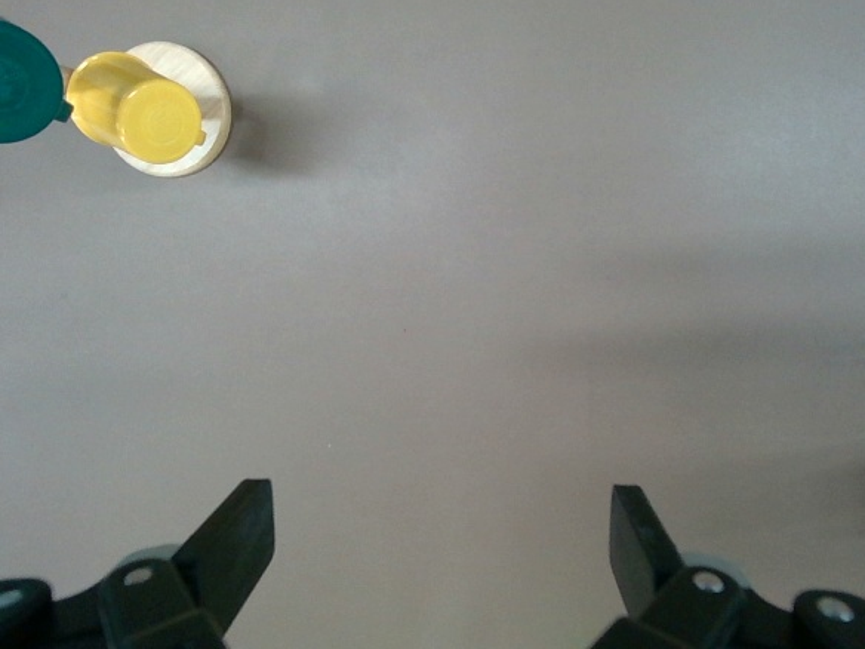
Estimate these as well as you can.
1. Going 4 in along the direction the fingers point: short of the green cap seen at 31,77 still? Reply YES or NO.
YES
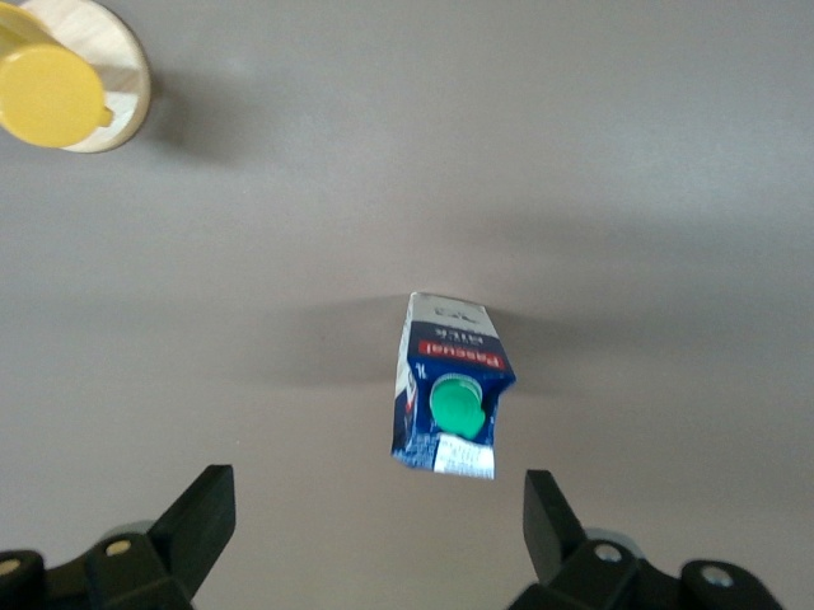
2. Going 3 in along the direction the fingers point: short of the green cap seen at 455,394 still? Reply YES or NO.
YES
